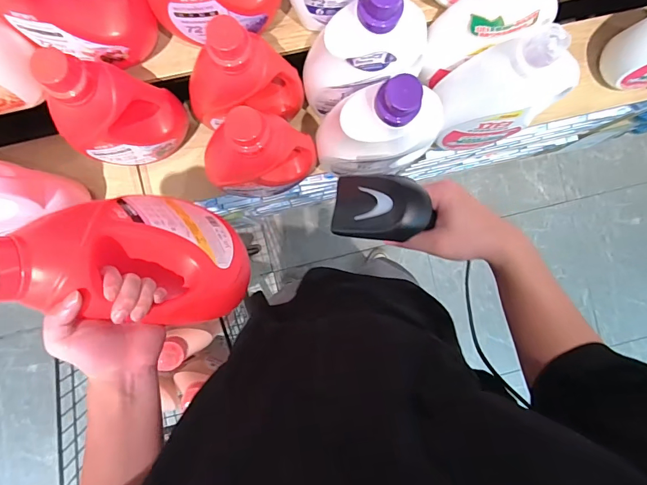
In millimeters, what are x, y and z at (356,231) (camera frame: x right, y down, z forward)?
(35, -11, 416)

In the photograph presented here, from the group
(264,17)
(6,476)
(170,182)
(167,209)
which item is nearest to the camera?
(167,209)

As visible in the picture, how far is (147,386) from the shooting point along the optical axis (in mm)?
425

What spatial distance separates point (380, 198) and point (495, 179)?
151.6 centimetres

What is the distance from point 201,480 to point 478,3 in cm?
71.3

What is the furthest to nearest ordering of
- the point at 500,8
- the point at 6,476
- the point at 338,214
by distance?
the point at 6,476 > the point at 500,8 > the point at 338,214

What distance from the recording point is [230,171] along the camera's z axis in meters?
0.65

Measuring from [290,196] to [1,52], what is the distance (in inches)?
26.68

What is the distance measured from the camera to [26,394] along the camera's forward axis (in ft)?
5.39

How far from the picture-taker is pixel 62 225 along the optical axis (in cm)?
41.7

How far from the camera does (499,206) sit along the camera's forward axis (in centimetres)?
175.8

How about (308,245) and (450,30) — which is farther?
(308,245)

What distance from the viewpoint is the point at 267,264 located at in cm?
164.1

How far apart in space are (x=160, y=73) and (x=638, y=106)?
1.11 meters

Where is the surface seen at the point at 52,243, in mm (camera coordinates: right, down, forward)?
(-263, 1, 387)

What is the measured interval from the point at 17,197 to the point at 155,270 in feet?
1.04

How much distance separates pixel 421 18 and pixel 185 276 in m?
0.52

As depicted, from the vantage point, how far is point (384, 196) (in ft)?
1.32

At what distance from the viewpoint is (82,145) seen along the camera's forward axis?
2.180ft

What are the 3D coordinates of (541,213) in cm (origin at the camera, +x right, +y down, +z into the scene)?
(97.8, -13.0, 178.9)

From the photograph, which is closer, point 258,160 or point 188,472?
point 188,472

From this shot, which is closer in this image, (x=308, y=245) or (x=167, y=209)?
(x=167, y=209)

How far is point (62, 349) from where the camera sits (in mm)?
383
